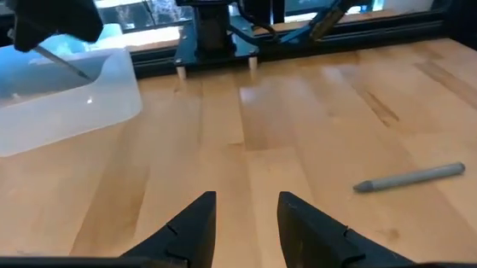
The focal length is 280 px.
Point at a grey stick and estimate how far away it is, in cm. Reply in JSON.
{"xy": [380, 183], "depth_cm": 21.1}
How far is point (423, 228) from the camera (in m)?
0.185
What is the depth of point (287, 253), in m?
0.093
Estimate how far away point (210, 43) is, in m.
0.407
